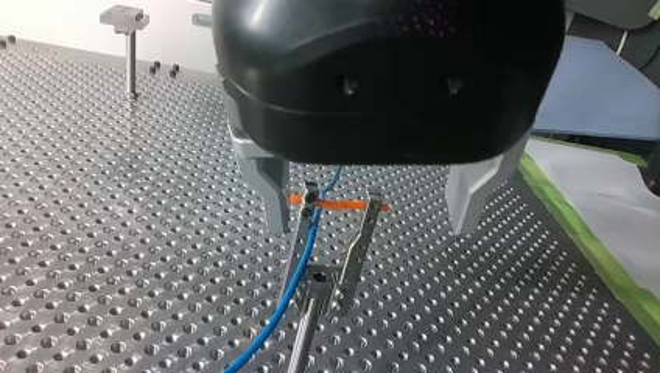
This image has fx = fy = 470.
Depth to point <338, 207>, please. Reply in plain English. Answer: 18.4 cm.
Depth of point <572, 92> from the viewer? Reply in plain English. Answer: About 103.5 cm from the camera.
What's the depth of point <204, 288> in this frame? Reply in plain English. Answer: Maybe 35.7 cm.
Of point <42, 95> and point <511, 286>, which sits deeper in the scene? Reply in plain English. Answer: That's point <42, 95>.
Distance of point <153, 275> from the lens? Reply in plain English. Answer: That's 35.5 cm.
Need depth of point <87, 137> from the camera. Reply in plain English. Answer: Roughly 51.2 cm from the viewpoint.
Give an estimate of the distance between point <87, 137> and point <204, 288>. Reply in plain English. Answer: They're about 26.6 cm apart.
